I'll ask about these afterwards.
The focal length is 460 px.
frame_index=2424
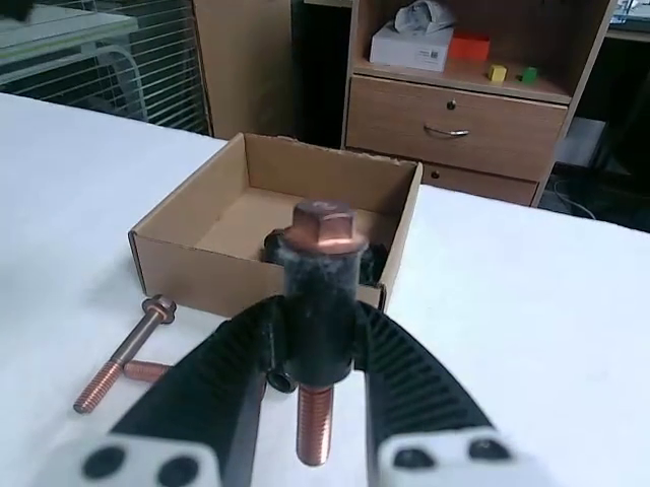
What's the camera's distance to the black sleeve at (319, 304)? 111 millimeters.
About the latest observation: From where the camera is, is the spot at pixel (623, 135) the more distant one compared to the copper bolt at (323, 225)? Yes.
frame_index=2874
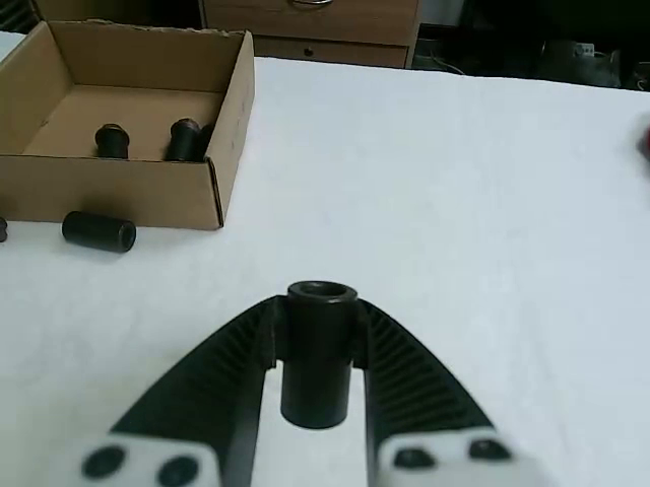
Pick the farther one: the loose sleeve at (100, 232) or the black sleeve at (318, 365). The loose sleeve.
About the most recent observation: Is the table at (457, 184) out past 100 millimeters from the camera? Yes.
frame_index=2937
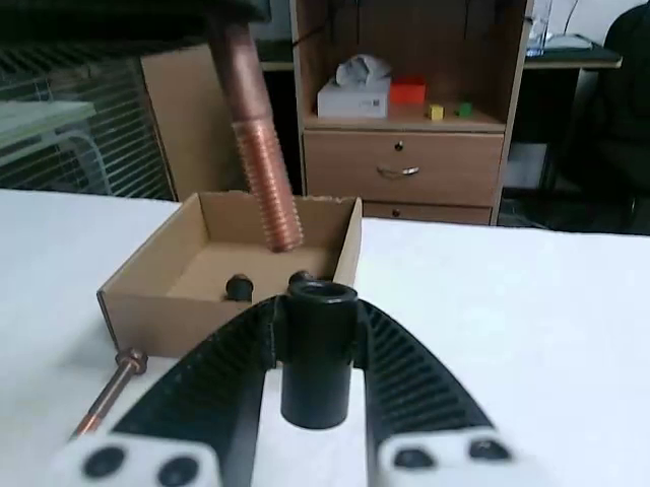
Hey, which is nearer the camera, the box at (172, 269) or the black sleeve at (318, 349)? The black sleeve.
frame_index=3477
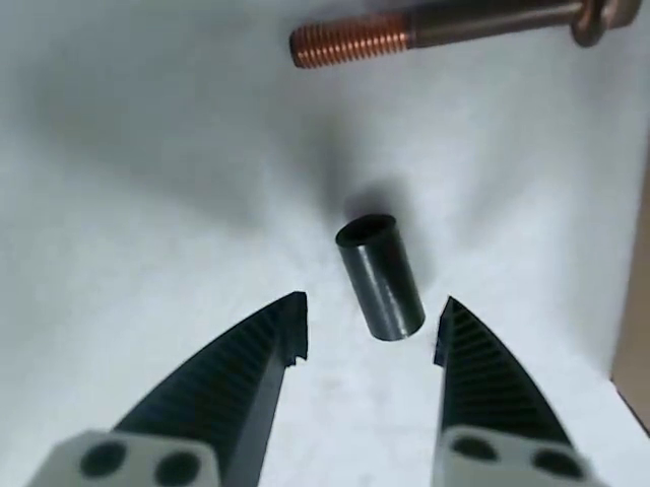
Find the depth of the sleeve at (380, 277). 126 millimeters.
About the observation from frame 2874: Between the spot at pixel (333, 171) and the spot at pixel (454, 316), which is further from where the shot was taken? The spot at pixel (333, 171).
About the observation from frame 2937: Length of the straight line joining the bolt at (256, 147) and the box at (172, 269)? 292 millimeters.
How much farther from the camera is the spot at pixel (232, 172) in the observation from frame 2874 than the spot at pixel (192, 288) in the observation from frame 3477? 142 millimeters.
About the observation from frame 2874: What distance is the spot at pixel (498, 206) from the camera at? 303 millimeters.
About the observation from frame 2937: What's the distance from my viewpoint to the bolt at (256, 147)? 102 millimeters.
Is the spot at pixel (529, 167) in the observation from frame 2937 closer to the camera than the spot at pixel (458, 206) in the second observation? No.
